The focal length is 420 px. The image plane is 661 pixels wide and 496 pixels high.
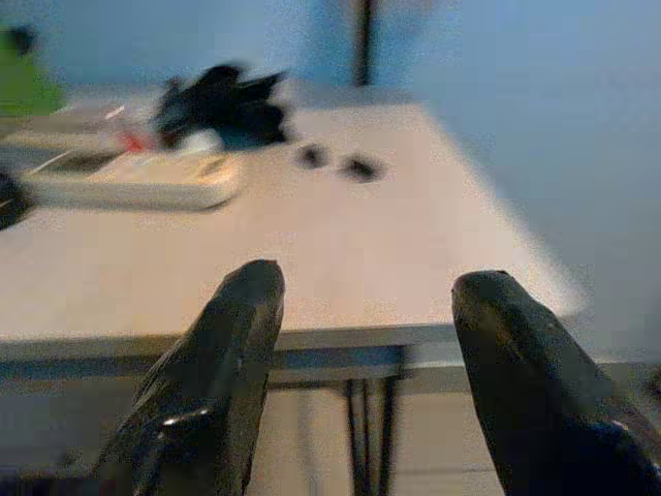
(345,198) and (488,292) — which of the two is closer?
(488,292)

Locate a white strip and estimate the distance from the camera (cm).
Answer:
(134, 181), 28.1 cm

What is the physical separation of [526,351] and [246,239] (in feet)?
0.68

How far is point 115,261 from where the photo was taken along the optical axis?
23.3 cm

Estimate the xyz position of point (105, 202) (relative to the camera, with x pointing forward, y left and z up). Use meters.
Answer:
(0.288, 0.158, 0.036)

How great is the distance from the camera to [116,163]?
0.30m

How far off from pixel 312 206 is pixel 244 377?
0.744 feet

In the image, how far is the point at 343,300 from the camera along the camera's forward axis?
20.4cm

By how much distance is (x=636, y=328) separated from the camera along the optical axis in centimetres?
89.0

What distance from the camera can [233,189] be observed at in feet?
0.96

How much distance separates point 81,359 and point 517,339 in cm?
20.5

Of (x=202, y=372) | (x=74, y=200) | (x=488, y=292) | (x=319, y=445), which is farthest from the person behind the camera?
(x=319, y=445)

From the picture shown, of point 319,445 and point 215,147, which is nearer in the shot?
point 215,147

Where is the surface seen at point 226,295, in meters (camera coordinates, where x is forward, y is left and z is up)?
(0.079, 0.020, -0.008)

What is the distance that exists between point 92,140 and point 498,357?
363 millimetres

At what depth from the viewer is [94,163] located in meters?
0.30

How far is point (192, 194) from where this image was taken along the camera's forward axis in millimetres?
280

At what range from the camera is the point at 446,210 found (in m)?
0.28
